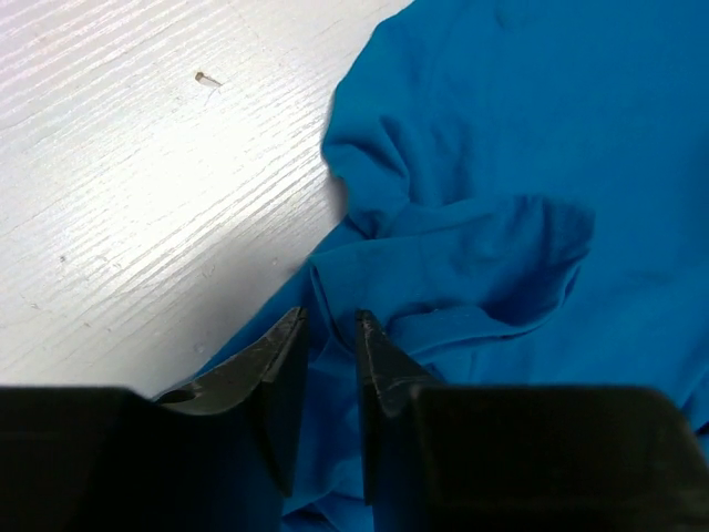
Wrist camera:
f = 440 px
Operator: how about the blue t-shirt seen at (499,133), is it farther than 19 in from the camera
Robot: No.
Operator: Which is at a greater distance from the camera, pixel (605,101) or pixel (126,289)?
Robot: Pixel (605,101).
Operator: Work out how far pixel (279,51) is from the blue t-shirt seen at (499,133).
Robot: 4.1 in.
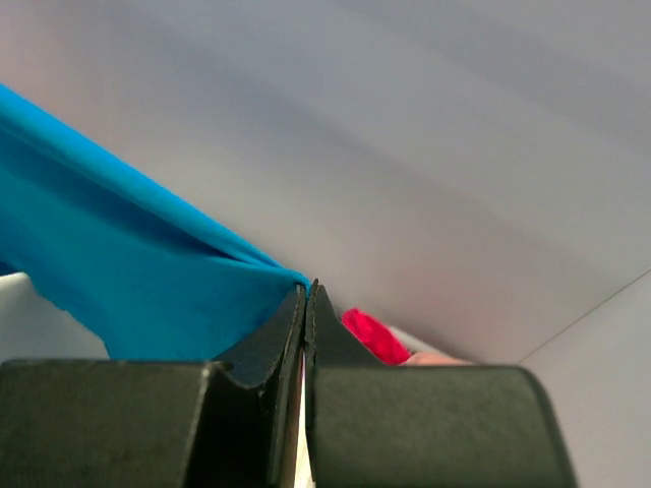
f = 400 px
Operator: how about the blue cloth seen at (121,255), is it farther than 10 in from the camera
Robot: No.
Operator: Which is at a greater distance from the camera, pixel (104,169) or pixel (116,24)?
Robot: Pixel (116,24).
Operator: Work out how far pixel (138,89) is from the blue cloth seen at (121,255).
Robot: 23.2 in.
